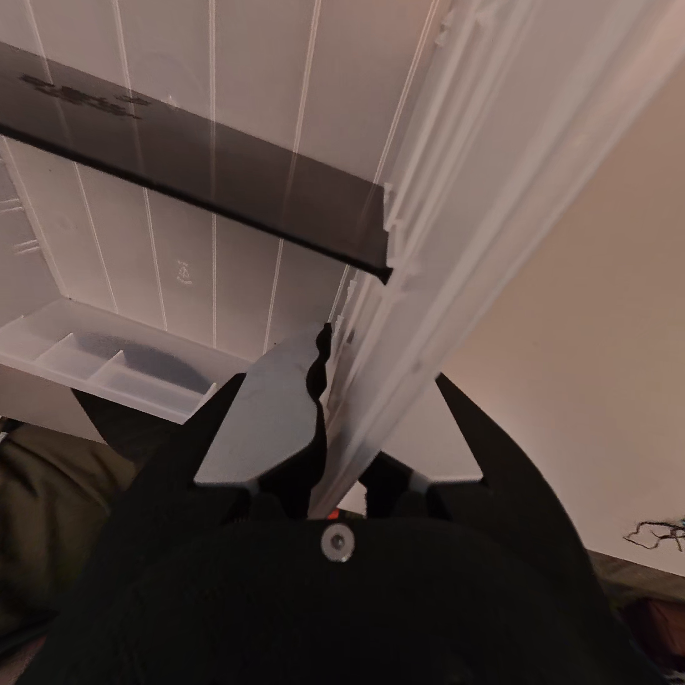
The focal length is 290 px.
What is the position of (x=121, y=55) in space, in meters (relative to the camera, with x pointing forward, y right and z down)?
(0.108, -0.083, -0.108)

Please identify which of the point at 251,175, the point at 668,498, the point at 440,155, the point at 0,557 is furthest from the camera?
the point at 0,557

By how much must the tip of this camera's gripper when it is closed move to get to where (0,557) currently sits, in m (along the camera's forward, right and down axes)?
(0.200, -0.409, 0.265)

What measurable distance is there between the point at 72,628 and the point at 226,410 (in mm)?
46

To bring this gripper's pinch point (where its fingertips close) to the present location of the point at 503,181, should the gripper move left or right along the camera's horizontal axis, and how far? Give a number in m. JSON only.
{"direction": "right", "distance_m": 0.023}

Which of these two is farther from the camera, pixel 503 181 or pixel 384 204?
pixel 384 204

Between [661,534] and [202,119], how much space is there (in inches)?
17.96

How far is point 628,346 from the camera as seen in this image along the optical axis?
0.143 m

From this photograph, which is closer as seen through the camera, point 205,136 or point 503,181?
point 503,181

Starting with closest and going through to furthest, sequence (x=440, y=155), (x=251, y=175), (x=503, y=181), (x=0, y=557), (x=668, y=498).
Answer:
(x=503, y=181) < (x=440, y=155) < (x=251, y=175) < (x=668, y=498) < (x=0, y=557)

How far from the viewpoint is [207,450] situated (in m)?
0.071

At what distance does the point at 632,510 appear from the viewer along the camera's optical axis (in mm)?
236

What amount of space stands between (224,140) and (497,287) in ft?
0.378

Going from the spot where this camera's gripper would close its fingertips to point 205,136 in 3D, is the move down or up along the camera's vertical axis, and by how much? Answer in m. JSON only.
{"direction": "up", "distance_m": 0.068}

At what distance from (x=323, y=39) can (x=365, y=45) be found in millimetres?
15

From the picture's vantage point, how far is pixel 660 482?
0.675 feet

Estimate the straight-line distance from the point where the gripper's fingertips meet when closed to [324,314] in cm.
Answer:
2.1

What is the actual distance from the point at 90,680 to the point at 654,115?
18.5 cm

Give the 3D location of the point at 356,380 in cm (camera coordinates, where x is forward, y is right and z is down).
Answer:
(8.4, 0.4, 1.1)

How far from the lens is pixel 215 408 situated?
0.083m

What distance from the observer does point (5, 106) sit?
7.9 cm

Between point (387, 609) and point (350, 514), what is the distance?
37.4 centimetres

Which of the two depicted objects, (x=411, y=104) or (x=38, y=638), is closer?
(x=411, y=104)

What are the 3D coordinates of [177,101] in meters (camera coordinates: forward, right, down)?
(0.115, -0.066, -0.096)

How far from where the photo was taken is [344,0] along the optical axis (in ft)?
0.293

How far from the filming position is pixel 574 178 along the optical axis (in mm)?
34

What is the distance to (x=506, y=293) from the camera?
0.450 feet
